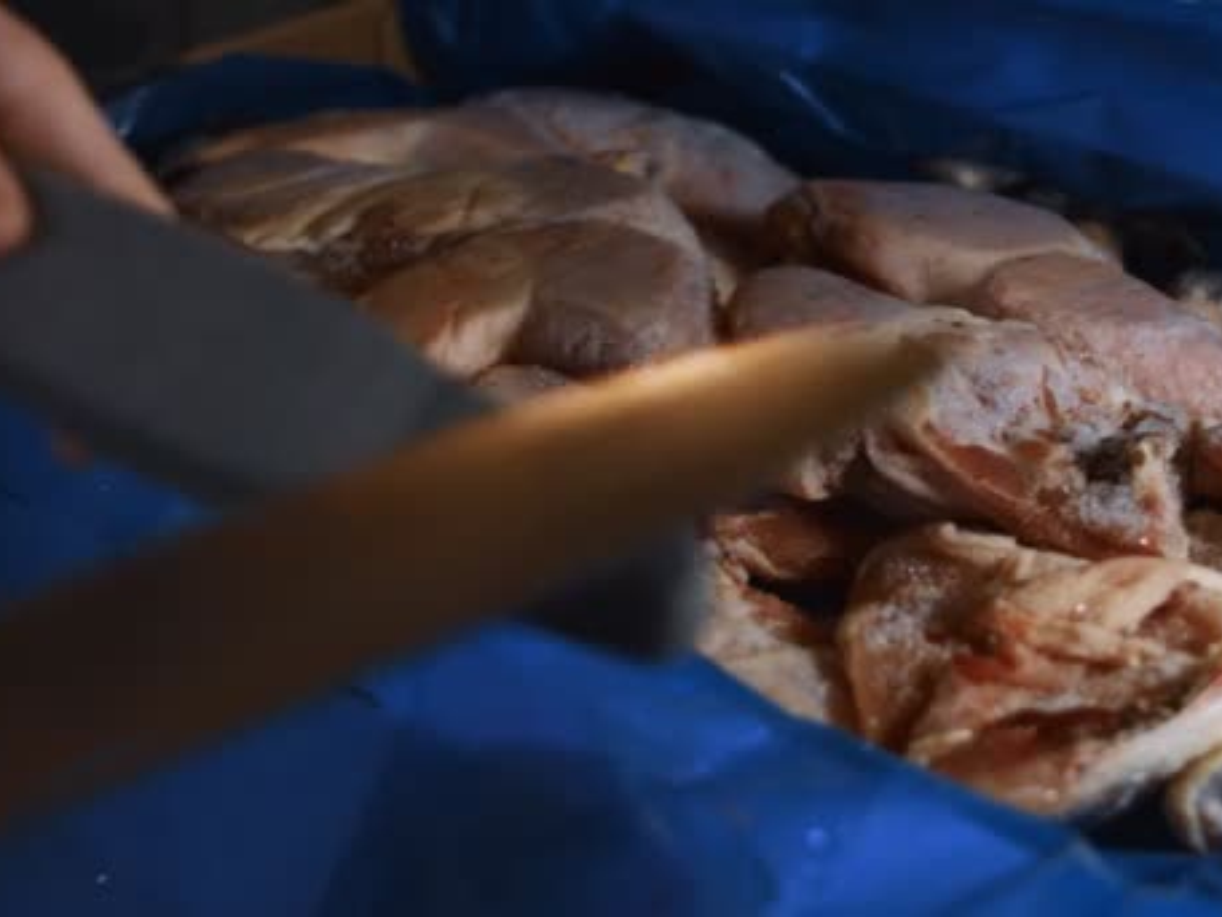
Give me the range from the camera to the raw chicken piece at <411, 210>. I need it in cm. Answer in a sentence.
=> I'd say 86.4 centimetres.
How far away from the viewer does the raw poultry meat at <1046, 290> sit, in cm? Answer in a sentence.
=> Its depth is about 82.8 centimetres.
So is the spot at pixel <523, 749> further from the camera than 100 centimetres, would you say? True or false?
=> false
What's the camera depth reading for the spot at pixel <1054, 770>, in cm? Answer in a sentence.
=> It's roughly 68.5 centimetres from the lens.
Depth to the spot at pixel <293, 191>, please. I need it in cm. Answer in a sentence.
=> The depth is 88.8 centimetres.
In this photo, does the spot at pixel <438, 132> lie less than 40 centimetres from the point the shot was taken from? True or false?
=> false
